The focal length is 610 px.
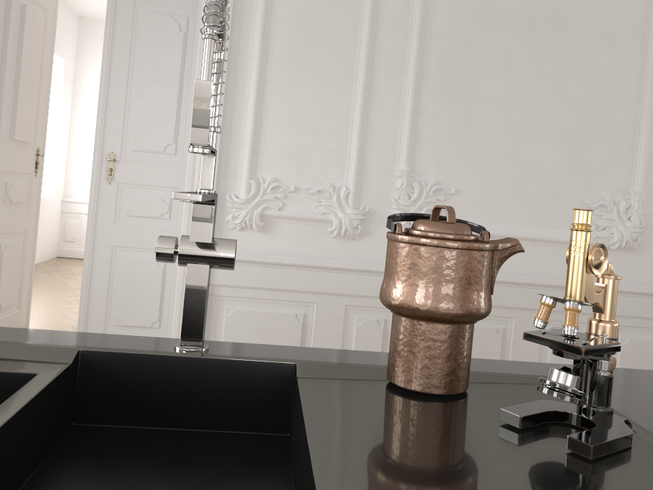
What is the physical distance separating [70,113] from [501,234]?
6.70m

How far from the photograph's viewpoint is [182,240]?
1015 mm

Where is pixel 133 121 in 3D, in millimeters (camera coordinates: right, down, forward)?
(-1219, -778, 3830)

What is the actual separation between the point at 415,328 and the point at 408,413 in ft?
0.43

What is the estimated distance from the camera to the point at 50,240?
801cm

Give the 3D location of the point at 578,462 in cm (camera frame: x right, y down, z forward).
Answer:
(29, 25, 72)

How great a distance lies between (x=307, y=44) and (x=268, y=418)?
2710 millimetres

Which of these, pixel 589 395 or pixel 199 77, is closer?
pixel 589 395

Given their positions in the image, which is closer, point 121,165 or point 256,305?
point 256,305

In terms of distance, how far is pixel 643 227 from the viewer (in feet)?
11.9

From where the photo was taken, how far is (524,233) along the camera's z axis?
353 centimetres

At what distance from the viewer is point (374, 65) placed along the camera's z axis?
338cm

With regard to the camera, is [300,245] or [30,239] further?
[30,239]

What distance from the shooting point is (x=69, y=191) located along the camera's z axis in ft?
27.3

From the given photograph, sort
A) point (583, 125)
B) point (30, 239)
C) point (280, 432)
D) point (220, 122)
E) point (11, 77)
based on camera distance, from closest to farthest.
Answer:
point (280, 432), point (220, 122), point (583, 125), point (11, 77), point (30, 239)

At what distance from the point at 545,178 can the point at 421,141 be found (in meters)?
0.77

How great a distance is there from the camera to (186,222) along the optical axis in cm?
335

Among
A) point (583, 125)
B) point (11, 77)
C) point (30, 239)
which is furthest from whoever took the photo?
point (30, 239)

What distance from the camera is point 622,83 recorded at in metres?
3.54

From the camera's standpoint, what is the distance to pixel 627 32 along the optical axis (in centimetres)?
351

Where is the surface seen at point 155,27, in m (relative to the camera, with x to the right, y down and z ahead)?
(-1.08, -1.36, 3.77)

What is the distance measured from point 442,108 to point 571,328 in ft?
9.38

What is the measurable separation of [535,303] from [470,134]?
41.6 inches
